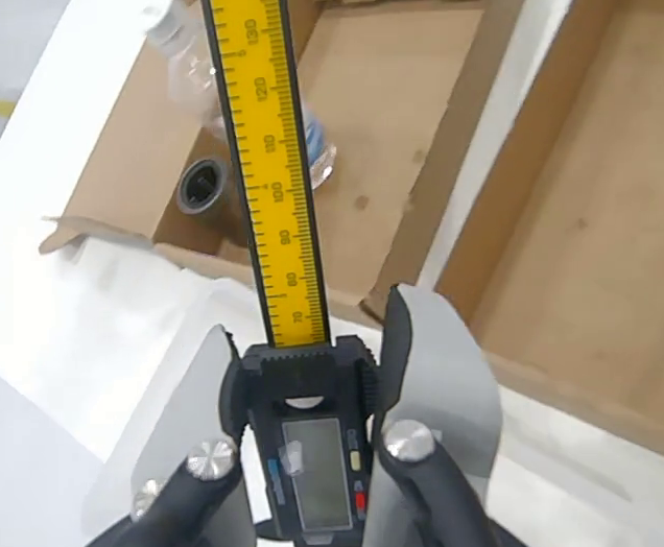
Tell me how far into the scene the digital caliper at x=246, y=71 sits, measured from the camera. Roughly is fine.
In camera coordinates, the digital caliper at x=246, y=71 has a depth of 0.10 m.
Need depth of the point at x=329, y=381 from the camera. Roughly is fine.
Relative to the camera, the point at x=329, y=381 sits at a depth of 0.11 m.
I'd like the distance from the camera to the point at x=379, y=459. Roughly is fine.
The range from the camera to the point at x=379, y=459 is 0.08 m.
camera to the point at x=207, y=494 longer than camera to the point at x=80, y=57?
no
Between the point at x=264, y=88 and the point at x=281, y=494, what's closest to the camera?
Measured from the camera, the closer of the point at x=264, y=88 and the point at x=281, y=494 is the point at x=264, y=88.
